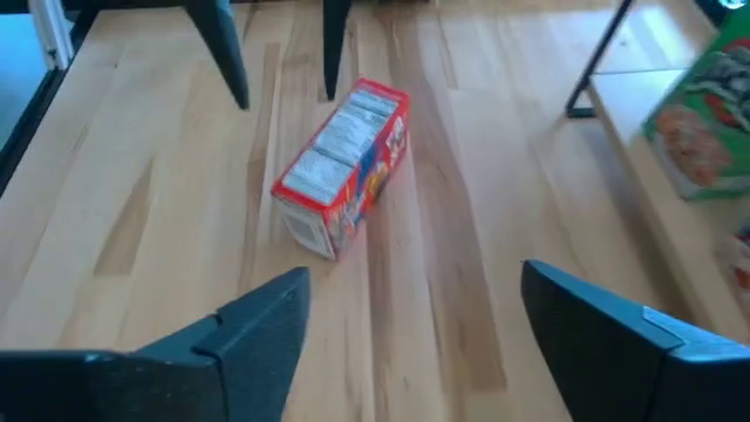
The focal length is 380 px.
### Say the move that gets the fingers lined up with the green cereal box @ 696,127. Use centimetres.
19.5 centimetres to the right and 2.1 centimetres up.

### The green cereal box @ 696,127: how far in front of the fingers, along the direction the hand points (centimetres)?
15.5 centimetres more.

